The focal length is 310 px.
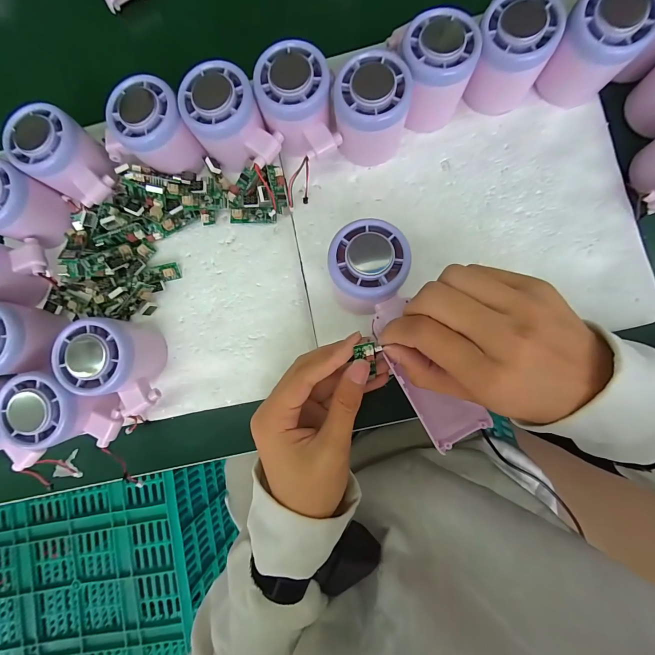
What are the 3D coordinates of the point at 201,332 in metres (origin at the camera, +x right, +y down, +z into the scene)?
(-0.109, 0.005, 0.272)

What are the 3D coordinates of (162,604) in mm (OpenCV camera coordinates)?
(-318, 534, 604)

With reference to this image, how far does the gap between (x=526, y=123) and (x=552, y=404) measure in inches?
9.31

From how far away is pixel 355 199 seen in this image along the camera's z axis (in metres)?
0.273

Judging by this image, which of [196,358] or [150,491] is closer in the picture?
[196,358]

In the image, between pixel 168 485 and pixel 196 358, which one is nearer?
pixel 196 358

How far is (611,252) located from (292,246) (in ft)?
0.849

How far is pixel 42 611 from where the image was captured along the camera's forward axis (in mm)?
618

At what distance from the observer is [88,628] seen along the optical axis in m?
0.601

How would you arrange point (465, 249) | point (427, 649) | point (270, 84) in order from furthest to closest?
point (465, 249) > point (270, 84) > point (427, 649)

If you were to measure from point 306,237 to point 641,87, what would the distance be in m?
0.296

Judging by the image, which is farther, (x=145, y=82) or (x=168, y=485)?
(x=168, y=485)

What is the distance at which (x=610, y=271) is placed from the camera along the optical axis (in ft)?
0.819

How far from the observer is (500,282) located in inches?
6.76

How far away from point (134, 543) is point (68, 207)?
2.097 ft

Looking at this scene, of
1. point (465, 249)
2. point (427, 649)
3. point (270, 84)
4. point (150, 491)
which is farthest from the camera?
point (150, 491)

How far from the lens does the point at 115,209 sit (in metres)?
0.272

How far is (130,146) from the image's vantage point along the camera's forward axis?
0.243m

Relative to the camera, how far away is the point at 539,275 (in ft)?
0.832

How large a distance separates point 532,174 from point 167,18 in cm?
40.9

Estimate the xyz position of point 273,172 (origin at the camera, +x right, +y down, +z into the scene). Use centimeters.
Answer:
(-4.5, -12.9, 26.1)

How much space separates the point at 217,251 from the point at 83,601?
2.570ft

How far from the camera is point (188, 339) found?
0.273m
